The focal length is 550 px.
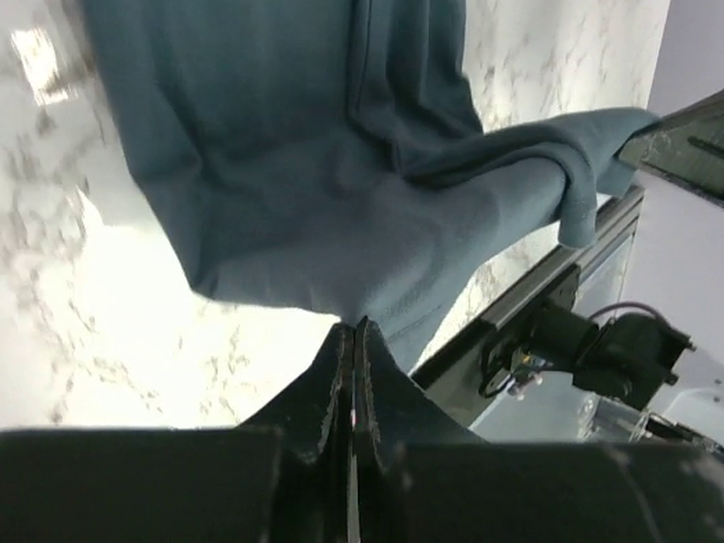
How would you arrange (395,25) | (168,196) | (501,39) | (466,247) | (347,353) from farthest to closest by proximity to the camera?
(501,39), (395,25), (168,196), (466,247), (347,353)

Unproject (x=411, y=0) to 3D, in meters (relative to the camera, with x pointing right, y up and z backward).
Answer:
(0.026, 0.144, -0.285)

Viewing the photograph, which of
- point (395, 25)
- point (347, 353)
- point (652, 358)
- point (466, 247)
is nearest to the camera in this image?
point (347, 353)

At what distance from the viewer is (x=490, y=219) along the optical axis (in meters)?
0.208

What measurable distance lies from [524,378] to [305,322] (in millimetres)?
412

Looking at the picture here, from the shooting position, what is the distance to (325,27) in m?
0.261

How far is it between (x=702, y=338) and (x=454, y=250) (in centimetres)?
79.1

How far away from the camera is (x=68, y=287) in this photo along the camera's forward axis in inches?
8.74

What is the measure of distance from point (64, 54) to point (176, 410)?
0.596 ft

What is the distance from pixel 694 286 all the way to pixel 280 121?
29.51 inches

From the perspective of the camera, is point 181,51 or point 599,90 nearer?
point 181,51

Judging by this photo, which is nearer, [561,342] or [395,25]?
[395,25]

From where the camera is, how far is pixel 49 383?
9.10 inches

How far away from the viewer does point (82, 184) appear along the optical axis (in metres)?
0.211

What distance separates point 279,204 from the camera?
0.813 ft

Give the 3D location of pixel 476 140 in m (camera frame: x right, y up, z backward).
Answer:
(0.053, 0.061, -0.252)

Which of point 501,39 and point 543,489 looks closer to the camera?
point 543,489

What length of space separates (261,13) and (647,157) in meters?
0.214

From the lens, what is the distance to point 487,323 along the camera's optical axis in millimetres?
539

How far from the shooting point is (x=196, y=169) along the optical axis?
234 millimetres

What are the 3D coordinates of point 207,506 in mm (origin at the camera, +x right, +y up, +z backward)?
(-9, -14, -31)

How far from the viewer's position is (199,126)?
0.759ft

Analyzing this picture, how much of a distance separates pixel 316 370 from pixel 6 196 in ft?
0.512
